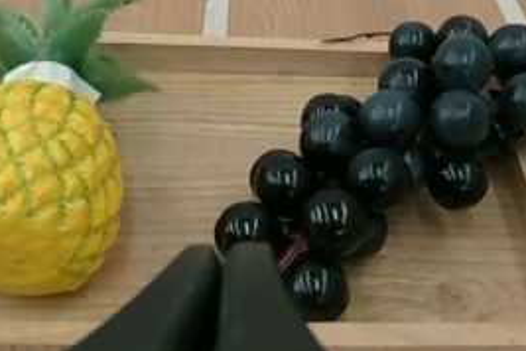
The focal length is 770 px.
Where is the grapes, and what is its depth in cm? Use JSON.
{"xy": [398, 131], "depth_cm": 25.3}
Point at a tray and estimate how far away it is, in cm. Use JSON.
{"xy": [54, 334], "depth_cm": 21.9}
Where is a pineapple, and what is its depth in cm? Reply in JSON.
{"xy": [28, 182], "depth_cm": 21.4}
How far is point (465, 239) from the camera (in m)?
0.27
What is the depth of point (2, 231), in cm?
21.1
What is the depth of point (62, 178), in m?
0.22
